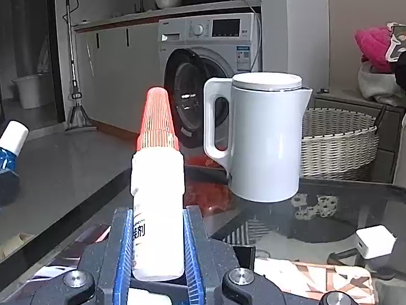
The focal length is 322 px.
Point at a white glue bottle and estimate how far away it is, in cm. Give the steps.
Pixel: (158, 225)
Edge pixels: (130, 184), (184, 184)
Apparent size = 184 − 130 = 54 px
Actual size ≈ 1.9 cm
Distance from the camera = focal length × actual size / apparent size = 322 × 1.9 / 54 = 11.3 cm
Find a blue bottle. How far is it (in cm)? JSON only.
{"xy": [8, 148], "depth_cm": 16.8}
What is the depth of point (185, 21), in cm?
150.1
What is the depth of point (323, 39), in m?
1.405
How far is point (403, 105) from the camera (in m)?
0.970
